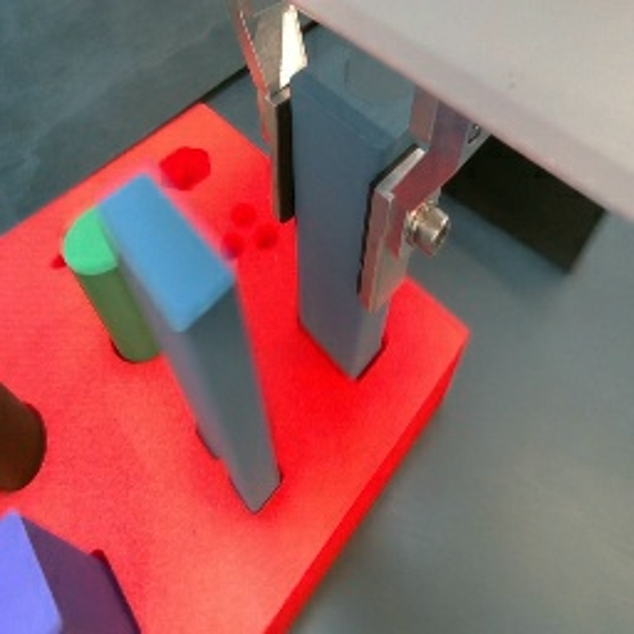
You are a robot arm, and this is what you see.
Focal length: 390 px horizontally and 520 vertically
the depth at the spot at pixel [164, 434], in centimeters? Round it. 17 centimeters
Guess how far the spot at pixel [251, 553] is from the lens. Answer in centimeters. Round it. 15 centimeters
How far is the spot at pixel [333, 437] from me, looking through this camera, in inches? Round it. 7 inches
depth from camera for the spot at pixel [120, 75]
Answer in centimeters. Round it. 33 centimeters
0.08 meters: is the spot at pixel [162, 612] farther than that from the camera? Yep
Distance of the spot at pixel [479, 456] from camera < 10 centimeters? Nope
